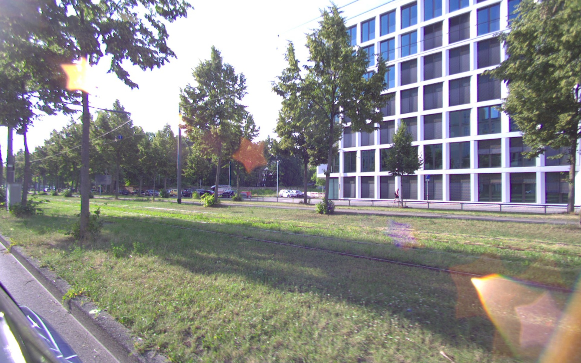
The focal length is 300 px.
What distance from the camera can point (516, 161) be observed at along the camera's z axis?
29.6 metres

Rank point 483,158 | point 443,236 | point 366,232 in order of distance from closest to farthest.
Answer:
point 443,236 → point 366,232 → point 483,158

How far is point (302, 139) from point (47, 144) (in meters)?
51.2

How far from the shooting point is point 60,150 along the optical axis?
4718 cm

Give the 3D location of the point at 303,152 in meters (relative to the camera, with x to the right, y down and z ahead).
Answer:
(1.78, -2.75, 30.71)

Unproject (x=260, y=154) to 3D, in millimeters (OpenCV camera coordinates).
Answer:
(-3175, -3154, 37196)

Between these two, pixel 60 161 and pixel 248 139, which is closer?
pixel 248 139

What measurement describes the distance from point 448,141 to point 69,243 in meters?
35.3

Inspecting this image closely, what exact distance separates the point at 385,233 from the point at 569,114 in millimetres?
14779

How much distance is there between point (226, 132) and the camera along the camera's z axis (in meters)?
20.7

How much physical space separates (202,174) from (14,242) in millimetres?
35902

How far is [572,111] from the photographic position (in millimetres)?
19273

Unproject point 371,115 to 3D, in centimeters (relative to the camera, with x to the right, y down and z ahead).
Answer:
(441, -326, 1559)

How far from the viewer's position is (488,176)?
102ft

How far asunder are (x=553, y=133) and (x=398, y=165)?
970 cm

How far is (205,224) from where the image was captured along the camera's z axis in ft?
39.6

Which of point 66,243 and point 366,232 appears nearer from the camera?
point 66,243

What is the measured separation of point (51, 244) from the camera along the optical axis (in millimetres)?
7256

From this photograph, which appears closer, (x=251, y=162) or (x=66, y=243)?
(x=66, y=243)

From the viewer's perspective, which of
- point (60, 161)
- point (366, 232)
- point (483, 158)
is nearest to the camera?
point (366, 232)

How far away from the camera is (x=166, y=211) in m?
20.0

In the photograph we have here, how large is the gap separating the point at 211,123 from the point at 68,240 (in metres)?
13.6

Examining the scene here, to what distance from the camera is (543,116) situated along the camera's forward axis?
17428 mm
